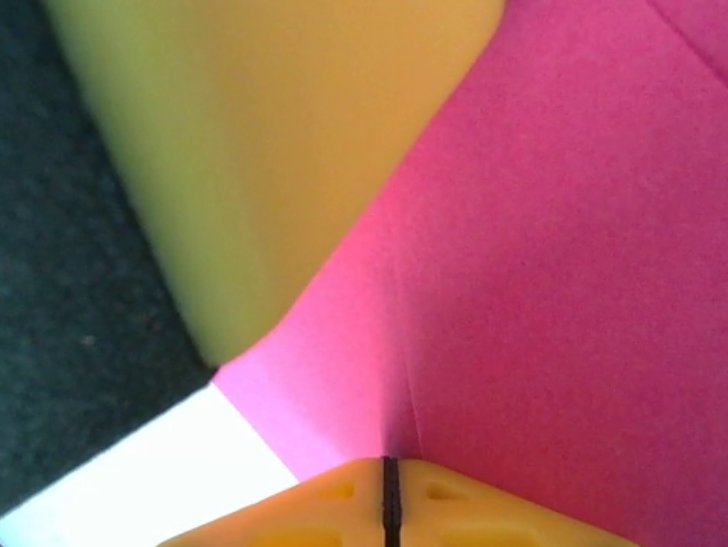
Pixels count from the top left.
Query: What's the depth of the spot at pixel x=256, y=398 in this frame?
A: 197 mm
B: 57 mm
C: 106 mm
Result: C
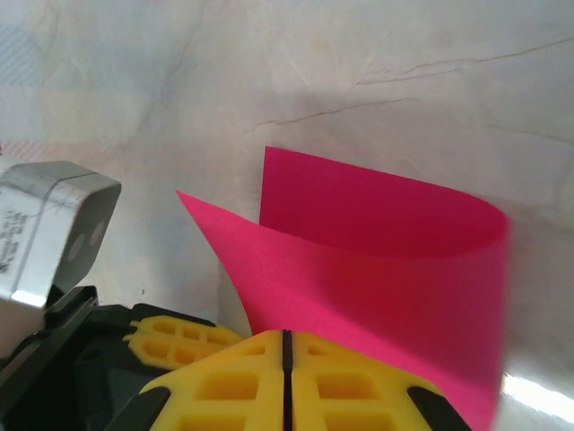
Query: What's the depth of the spot at pixel x=439, y=141 in this frame?
A: 94 mm
B: 160 mm
Result: A
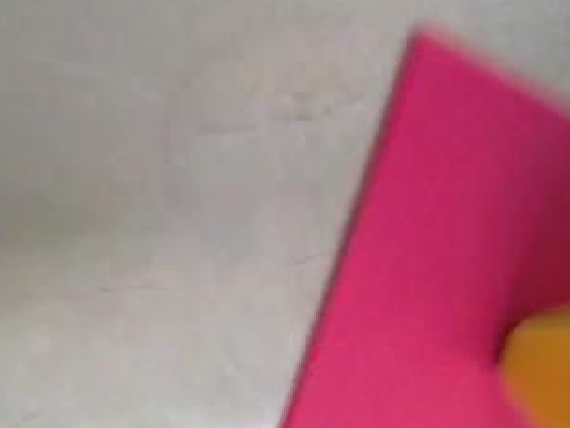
Query: What's the depth of the spot at pixel x=156, y=391 in this frame?
A: 67 mm
B: 259 mm
C: 132 mm
D: 508 mm
Result: C
